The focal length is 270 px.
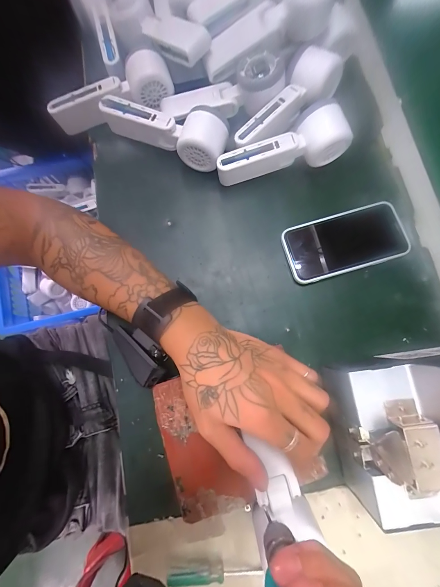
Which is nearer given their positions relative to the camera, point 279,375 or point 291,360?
point 279,375

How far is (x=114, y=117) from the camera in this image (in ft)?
1.137

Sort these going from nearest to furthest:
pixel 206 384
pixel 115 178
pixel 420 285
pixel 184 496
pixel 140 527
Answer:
pixel 206 384, pixel 184 496, pixel 140 527, pixel 420 285, pixel 115 178

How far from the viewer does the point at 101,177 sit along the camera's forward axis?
37.8 centimetres

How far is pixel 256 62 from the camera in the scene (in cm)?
32.6

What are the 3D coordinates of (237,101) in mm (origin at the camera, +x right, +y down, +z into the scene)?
(23, -251, 347)

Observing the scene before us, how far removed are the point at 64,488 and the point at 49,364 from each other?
16.9 cm

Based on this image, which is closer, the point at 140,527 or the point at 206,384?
the point at 206,384

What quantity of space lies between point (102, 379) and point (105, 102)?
0.396 m

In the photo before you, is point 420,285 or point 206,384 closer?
point 206,384

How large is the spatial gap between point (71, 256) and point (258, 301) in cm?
21.5

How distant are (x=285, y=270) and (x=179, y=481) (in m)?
0.255

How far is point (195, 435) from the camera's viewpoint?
26.4 cm

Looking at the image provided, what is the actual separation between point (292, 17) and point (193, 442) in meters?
0.479

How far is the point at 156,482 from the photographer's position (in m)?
0.291

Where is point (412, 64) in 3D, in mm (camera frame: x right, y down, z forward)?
(268, -318, 369)

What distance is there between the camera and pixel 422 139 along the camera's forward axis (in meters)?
0.402

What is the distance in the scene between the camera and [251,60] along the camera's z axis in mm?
331

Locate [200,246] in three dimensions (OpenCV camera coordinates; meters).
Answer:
(-0.026, -0.060, 0.344)

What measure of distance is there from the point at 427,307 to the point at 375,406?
163mm

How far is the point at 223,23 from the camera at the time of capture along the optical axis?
1.077 feet

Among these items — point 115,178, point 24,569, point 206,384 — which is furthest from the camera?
point 24,569

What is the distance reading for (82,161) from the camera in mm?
714
